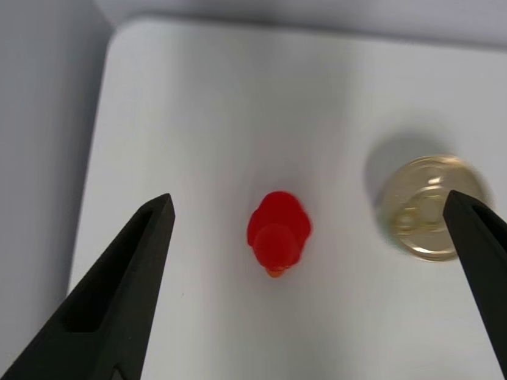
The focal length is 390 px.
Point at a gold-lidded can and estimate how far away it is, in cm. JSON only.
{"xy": [417, 188], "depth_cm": 24.7}
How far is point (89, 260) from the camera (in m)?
0.281
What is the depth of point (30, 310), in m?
0.249
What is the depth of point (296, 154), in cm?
28.8
